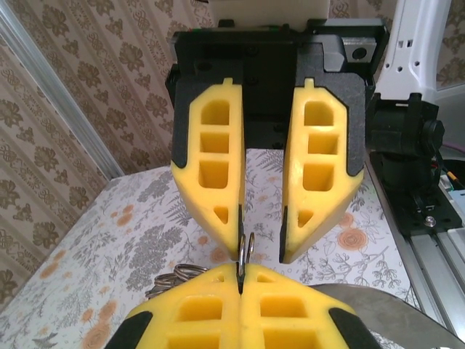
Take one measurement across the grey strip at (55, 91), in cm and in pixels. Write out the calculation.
Real span ≈ 5.5 cm
Edges: (47, 97), (64, 85)
Span in the image = √((64 − 47)² + (97 − 85)²) = 21 px
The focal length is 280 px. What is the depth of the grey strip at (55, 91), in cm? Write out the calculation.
Distance = focal length × real span / span in the image = 280 × 5.5 / 21 = 73.3 cm
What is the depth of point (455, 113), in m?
0.541
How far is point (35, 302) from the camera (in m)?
0.532
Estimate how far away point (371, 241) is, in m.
0.383
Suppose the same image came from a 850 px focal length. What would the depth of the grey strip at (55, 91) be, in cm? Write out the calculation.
Distance = focal length × real span / span in the image = 850 × 5.5 / 21 = 222.6 cm
